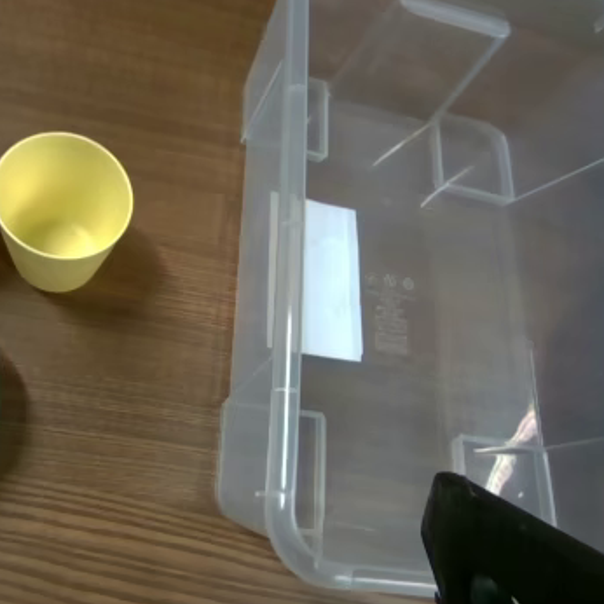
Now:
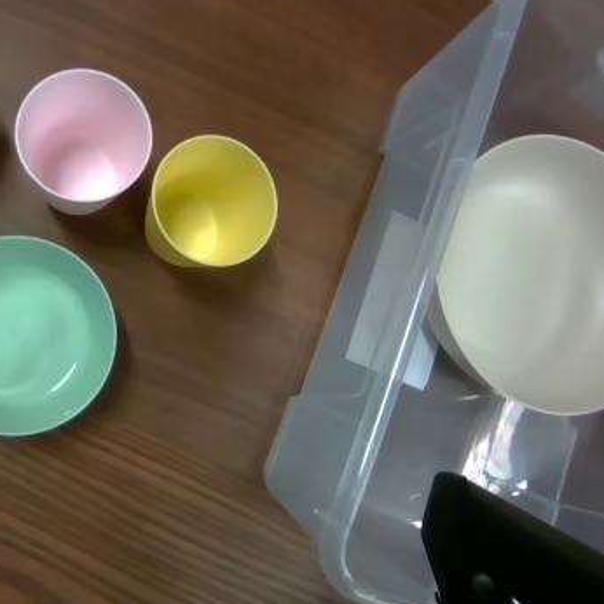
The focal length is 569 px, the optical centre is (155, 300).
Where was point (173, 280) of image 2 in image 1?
[60, 309]
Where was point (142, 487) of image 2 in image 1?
[75, 551]
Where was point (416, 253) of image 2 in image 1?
[280, 185]
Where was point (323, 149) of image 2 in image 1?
[185, 151]
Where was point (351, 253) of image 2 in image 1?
[240, 239]
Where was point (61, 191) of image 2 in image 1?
out of view
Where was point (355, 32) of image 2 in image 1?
[186, 45]
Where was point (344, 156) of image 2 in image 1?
[207, 153]
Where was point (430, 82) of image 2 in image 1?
[261, 59]
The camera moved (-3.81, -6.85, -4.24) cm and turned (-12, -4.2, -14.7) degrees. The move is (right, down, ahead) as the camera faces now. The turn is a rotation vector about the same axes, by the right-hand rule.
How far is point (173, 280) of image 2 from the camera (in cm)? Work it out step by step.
Same point in image 1: (60, 309)
Lens distortion: small
With the camera's turn undone = (60, 309) rotated by (12, 4.2, 14.7) degrees = (117, 171)
Disparity in y = 171 − 280 = -109 px
Pixels from centre = 171 − 300 = -129 px
Depth = (focal length × move down − pixels from centre × move ahead) ÷ disparity = (569 × (-6.85) − (-129) × (-4.24)) ÷ (-109) = (-3897.65 − 546.96) ÷ (-109) = -4444.61 ÷ (-109) = 40.8 cm
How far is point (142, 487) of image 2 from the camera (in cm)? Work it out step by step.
Same point in image 1: (75, 551)
Lens distortion: small
With the camera's turn undone = (75, 551) rotated by (12, 4.2, 14.7) degrees = (78, 398)
Disparity in y = 398 − 487 = -89 px
Pixels from centre = 398 − 300 = 98 px
Depth = (focal length × move down − pixels from centre × move ahead) ÷ disparity = (569 × (-6.85) − 98 × (-4.24)) ÷ (-89) = (-3897.65 − (-415.52)) ÷ (-89) = -3482.13 ÷ (-89) = 39.1 cm
